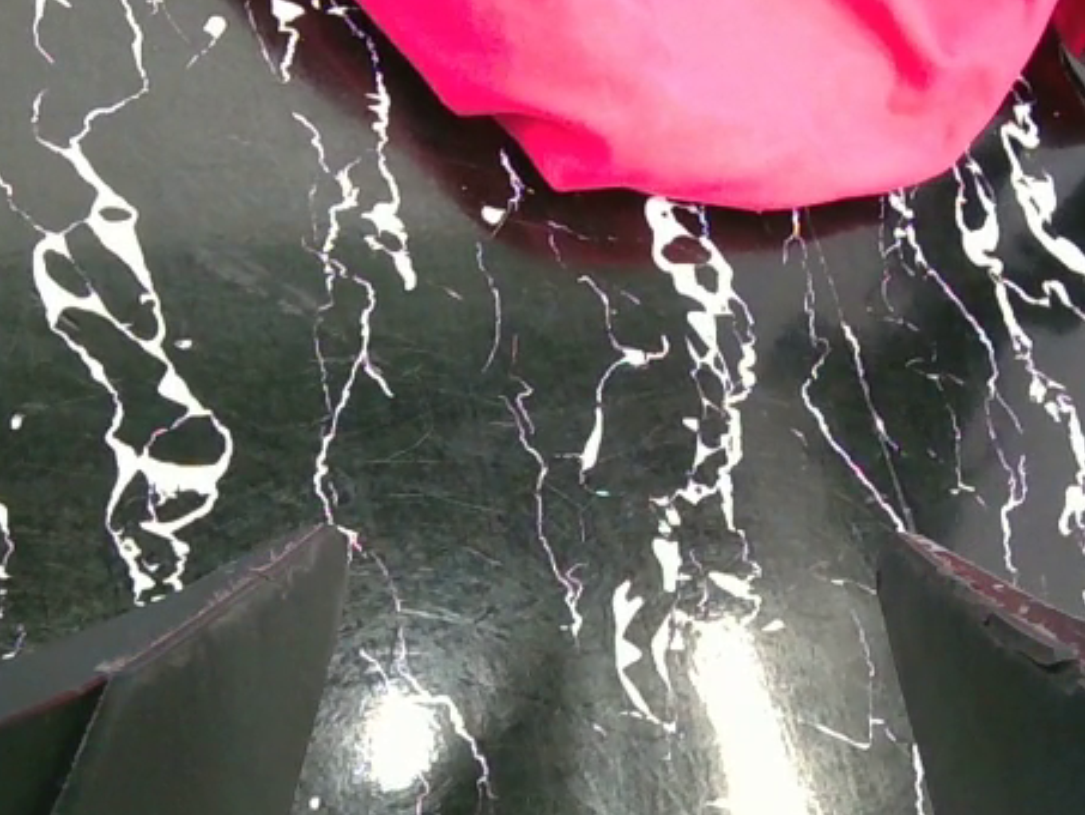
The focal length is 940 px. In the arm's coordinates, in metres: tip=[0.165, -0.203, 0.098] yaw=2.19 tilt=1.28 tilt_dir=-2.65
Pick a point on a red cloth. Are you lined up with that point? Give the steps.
Red cloth: pixel (750, 34)
Spot straight below the gripper: (469, 654)
Offset right in the picture ≈ 0.069 m
Offset up in the picture ≈ 0.194 m
Picture right, in the arm's axes = (cos(yaw), sin(yaw)) = (cos(2.19), sin(2.19)) = (-0.580, 0.814)
Picture up, in the arm's axes = (-sin(yaw), cos(yaw)) = (-0.814, -0.580)
Move = offset right × picture right + offset up × picture up = 0.069 × (-0.580, 0.814) + 0.194 × (-0.814, -0.580) = (-0.198, -0.056) m
Target = tip + move = (0.165, -0.203) + (-0.198, -0.056) = (-0.033, -0.259) m
Length of the move = √((-0.198)² + (-0.056)²) = 0.206 m
Lined up (within 0.02 m)? 0.206 ≥ 0.02, so no
